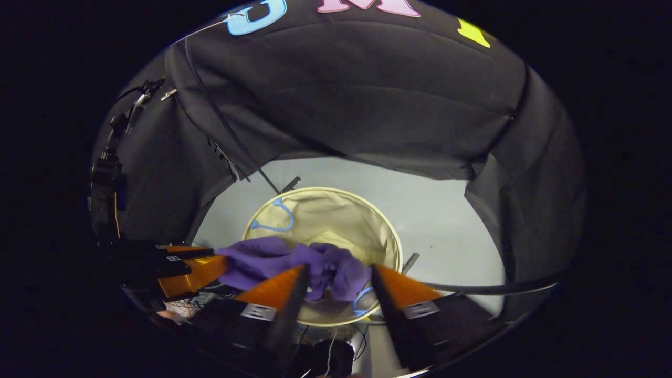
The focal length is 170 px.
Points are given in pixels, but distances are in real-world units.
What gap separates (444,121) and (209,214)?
182.0cm

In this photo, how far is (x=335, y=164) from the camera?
1.000 m

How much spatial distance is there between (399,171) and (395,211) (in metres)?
0.265

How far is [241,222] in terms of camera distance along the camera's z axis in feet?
3.368

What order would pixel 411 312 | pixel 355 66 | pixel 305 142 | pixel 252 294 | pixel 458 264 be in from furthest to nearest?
pixel 305 142 → pixel 458 264 → pixel 355 66 → pixel 252 294 → pixel 411 312

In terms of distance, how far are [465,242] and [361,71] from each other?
994mm

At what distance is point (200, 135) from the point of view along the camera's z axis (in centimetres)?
75.9

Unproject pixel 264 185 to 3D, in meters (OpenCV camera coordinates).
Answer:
(-0.506, -0.059, 1.086)

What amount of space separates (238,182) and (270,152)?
17.63 inches

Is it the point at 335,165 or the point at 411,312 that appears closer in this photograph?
the point at 411,312

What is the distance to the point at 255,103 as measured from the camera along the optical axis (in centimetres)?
65.7

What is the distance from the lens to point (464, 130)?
57.4 centimetres

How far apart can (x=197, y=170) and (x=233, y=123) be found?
529 millimetres

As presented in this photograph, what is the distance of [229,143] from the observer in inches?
35.42

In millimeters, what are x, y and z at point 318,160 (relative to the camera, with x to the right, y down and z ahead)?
(-120, -230, 1038)

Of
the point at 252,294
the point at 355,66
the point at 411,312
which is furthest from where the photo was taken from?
the point at 355,66

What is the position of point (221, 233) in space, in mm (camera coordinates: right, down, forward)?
(-908, 357, 1051)

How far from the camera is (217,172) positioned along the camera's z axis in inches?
42.26

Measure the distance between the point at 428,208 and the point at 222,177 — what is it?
4.860 feet

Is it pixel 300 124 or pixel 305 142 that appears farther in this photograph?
pixel 305 142

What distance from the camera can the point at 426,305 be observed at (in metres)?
0.065

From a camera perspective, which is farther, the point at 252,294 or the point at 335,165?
the point at 335,165

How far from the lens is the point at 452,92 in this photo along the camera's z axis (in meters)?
0.413
